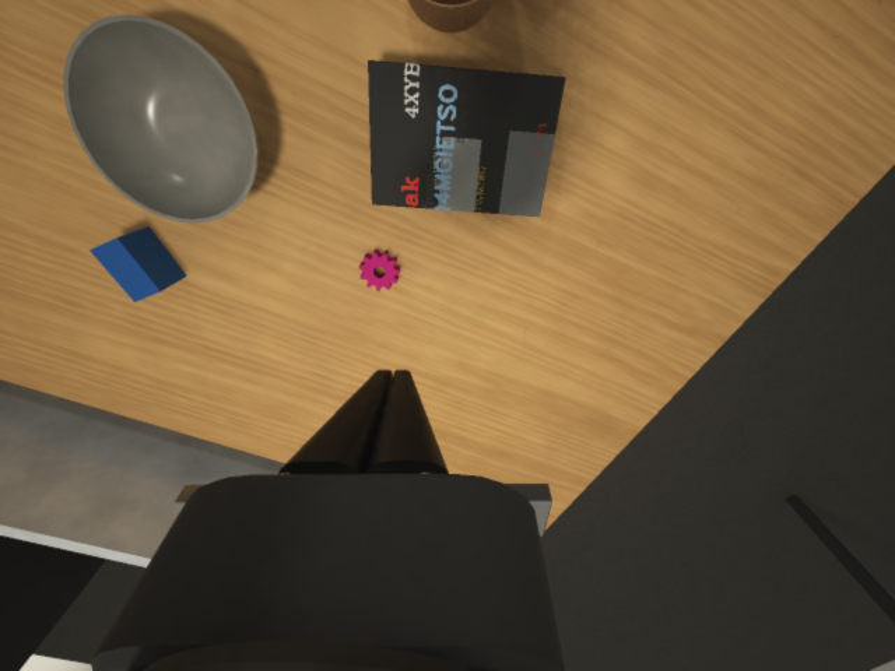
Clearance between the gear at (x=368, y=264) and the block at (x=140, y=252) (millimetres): 171
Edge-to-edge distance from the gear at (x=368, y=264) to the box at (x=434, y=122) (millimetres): 47
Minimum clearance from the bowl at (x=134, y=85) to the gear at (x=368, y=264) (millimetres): 102
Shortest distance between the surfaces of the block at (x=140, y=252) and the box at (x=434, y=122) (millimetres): 208
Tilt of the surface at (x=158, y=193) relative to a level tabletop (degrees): 60
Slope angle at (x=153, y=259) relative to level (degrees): 90
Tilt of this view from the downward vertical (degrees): 30
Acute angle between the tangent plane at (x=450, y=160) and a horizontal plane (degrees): 0
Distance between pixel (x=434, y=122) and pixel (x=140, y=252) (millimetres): 275
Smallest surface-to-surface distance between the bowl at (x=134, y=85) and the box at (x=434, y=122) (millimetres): 81
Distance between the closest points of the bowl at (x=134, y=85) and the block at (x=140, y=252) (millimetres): 40
